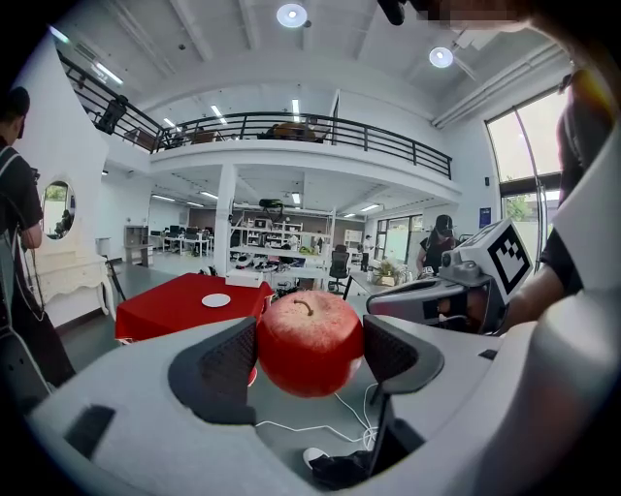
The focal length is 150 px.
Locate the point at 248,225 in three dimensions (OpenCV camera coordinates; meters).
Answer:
(-1.266, -0.426, 2.875)

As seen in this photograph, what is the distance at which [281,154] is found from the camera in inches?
96.74

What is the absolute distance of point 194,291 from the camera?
0.772 metres

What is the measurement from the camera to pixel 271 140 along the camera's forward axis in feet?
7.648

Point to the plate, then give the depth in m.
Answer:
(215, 300), 0.706 m

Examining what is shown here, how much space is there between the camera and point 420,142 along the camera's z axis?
2.920 m

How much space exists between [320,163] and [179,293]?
2.768 meters

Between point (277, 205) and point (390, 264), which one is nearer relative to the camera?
point (390, 264)

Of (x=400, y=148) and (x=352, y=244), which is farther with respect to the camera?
(x=352, y=244)

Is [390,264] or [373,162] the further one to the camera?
[373,162]

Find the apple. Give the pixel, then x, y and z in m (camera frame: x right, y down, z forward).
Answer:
(309, 341), at (-0.001, 0.049, 0.068)

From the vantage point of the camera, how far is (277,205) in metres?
2.584

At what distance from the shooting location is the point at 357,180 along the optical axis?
11.289 feet

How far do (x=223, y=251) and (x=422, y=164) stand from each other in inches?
194.38

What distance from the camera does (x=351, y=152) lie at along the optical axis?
8.011 feet

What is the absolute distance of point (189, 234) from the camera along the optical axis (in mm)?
5425

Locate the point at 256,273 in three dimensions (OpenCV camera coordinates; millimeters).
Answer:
(-414, 216, 1082)

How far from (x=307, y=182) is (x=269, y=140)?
5.189ft

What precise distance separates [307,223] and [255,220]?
4.047 m
